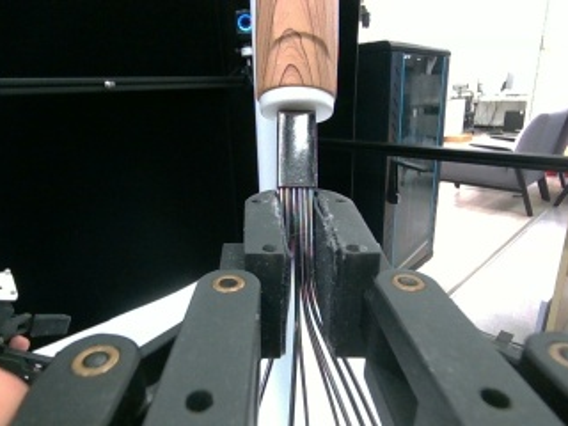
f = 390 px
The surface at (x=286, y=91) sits 10.8 cm from the camera.
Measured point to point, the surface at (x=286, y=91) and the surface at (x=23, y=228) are 123.7 cm apart.
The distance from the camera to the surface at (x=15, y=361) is 35.4 cm.
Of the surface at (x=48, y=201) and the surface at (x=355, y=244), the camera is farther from the surface at (x=48, y=201).
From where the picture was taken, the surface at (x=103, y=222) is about 124.5 cm away.
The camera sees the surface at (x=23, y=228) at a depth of 108.7 cm.
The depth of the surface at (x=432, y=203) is 213.7 cm.
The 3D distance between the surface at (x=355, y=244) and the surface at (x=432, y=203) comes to 220.6 cm.
